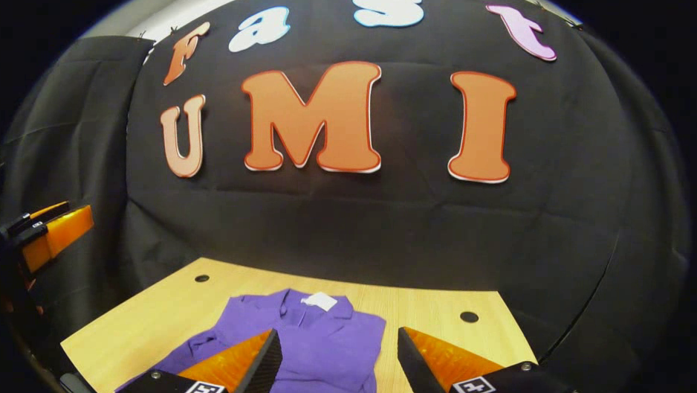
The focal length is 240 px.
Measured from the camera, the spot at (x=208, y=369) is 69 mm away.
Measured from the camera, the spot at (x=311, y=152) is 533 mm away.
Measured from the camera, the spot at (x=520, y=251) is 521 mm away.
Measured from the camera, the spot at (x=158, y=337) is 306 mm away.
Measured from the camera, the spot at (x=473, y=374) is 66 mm away.
